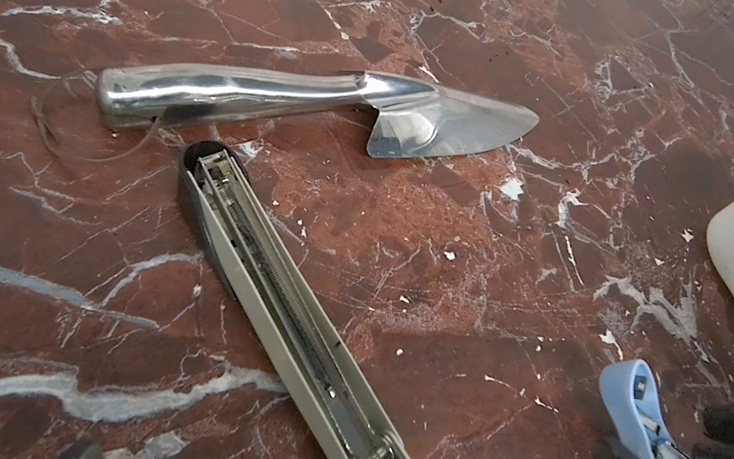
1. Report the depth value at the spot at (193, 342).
Close to 205 millimeters.
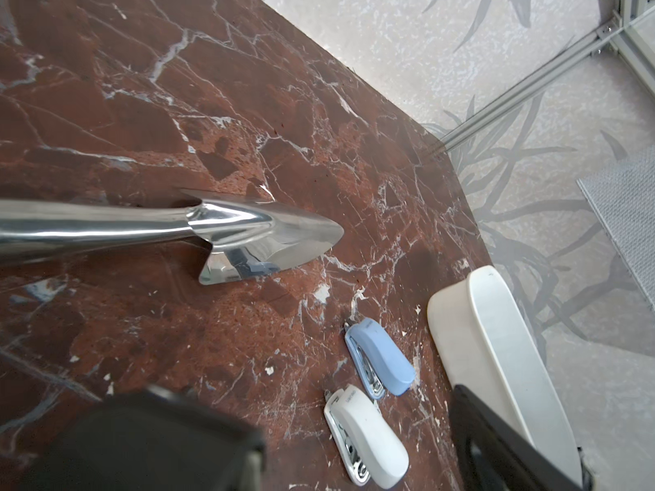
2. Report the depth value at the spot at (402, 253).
Close to 368 millimeters.
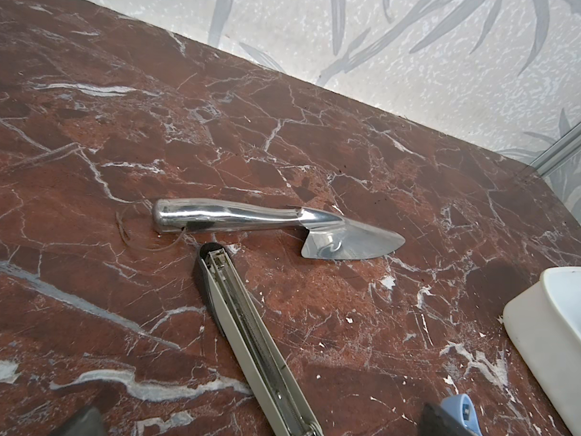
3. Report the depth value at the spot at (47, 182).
Close to 248 millimeters.
